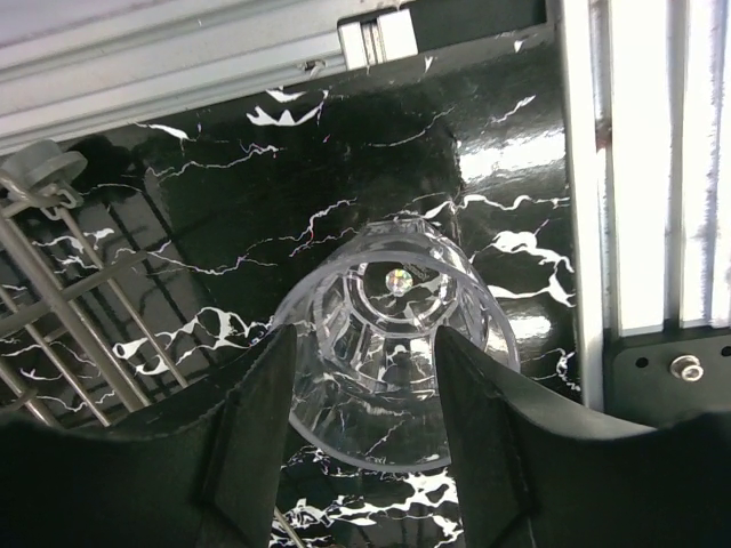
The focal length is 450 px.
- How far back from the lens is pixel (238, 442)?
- 8.4 centimeters
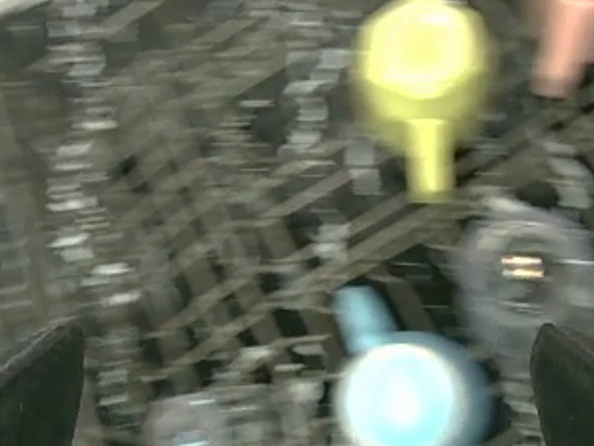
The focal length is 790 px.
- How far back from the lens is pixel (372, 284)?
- 56.4 centimeters
